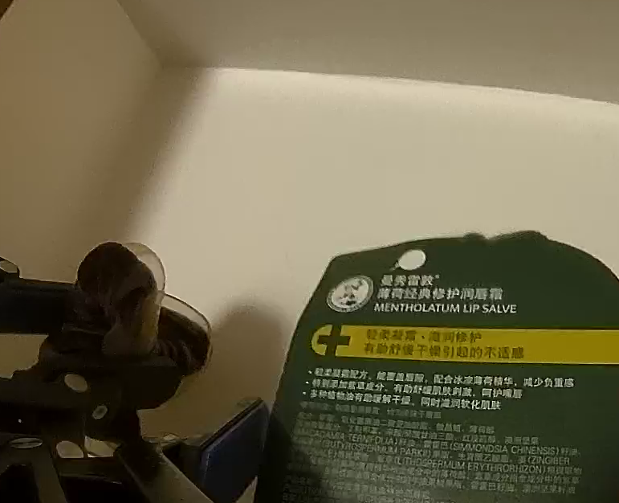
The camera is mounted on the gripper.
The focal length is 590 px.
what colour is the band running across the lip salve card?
yellow
If I'm looking through this camera, how far away is the point at (410, 249)? (Unit: inches) Round it. Just the number.
6
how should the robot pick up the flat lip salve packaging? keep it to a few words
gently by the edges, without bending it
Give the depth of the lip salve card at (461, 349) relative to the camera. (Unit: inches) Round it. Just the number.
5
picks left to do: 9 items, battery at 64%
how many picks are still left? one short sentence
there are 9 items left to pick.
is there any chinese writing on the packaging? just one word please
yes
